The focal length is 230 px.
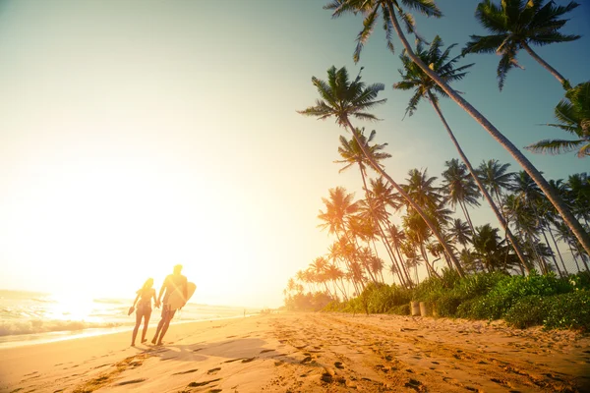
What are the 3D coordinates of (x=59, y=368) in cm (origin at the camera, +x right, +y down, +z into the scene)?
(-440, 323, 429)

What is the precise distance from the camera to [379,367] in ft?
8.77

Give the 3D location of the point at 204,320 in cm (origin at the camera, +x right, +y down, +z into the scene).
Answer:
(-703, 961, 1770)

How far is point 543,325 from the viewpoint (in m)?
5.30

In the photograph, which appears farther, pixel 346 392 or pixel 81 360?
pixel 81 360

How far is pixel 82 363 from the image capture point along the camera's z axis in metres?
4.67

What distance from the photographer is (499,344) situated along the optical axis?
13.6 feet

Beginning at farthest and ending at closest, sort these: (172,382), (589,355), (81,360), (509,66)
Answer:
(509,66) → (81,360) → (589,355) → (172,382)

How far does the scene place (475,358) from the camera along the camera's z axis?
3.09 meters

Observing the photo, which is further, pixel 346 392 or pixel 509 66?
pixel 509 66

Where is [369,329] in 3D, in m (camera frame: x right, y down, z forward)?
(2.11, 3.79, 6.51)

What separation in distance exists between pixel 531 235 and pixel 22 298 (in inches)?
2785

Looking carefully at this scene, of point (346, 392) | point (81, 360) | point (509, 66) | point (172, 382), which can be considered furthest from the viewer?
point (509, 66)

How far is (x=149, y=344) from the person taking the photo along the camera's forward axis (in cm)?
636

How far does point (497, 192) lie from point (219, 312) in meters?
43.1

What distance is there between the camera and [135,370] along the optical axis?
11.4 feet

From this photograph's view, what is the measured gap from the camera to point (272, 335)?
5656 millimetres

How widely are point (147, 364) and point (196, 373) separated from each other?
169 cm

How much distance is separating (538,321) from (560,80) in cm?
1459

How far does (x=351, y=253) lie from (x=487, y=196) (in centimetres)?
2067

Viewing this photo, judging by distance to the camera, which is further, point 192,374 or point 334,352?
point 334,352

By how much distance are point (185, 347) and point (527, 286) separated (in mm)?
10013

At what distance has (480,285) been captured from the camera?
9.29 meters
